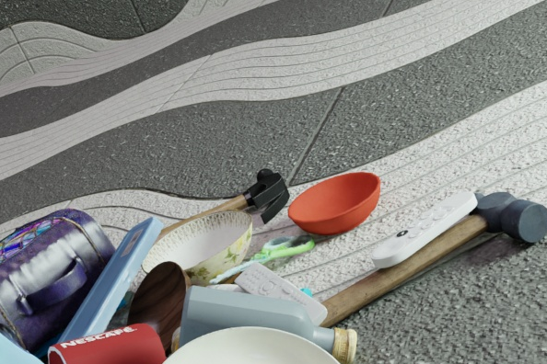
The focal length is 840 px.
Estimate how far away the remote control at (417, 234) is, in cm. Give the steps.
Opposite edges: (374, 266), (476, 193)
Actual size across the line of sight ≈ 12.9 cm
Size in the image = sqrt((476 - 374)^2 + (266 - 193)^2) = 125 px
Distance = focal length * actual size / size in the image = 840 * 12.9 / 125 = 86.7 cm
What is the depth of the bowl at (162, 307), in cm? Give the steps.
Opposite edges: (172, 262), (167, 354)
Actual size across the line of sight ≈ 10.4 cm
Size in the image = sqrt((172 - 167)^2 + (354 - 262)^2) = 92 px
Distance = focal length * actual size / size in the image = 840 * 10.4 / 92 = 95.0 cm
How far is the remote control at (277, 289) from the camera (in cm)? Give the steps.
Opposite edges: (243, 271), (323, 322)
Actual size across the line of sight ≈ 9.7 cm
Size in the image = sqrt((323 - 243)^2 + (322 - 271)^2) = 95 px
Distance = focal length * actual size / size in the image = 840 * 9.7 / 95 = 85.8 cm
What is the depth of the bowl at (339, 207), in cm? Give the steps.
Opposite edges: (288, 217), (380, 180)
Actual size across the line of sight ≈ 12.4 cm
Size in the image = sqrt((380 - 288)^2 + (217 - 180)^2) = 99 px
Distance = focal length * actual size / size in the image = 840 * 12.4 / 99 = 105.2 cm
